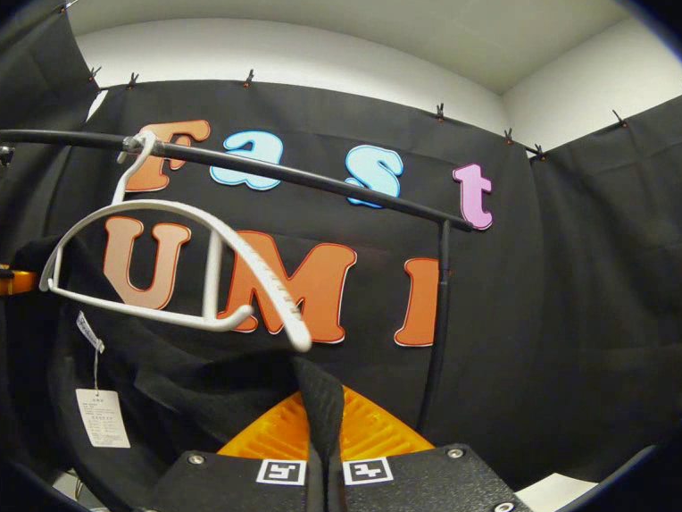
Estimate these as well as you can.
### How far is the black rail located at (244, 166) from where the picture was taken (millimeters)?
Roughly 285 millimeters.

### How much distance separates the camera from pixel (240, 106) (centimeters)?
It's roughly 90.6 centimeters from the lens.

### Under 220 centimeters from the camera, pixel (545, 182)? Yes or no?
yes

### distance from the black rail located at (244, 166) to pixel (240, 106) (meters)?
Somewhere around 0.863 meters.

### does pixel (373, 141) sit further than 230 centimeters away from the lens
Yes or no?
no

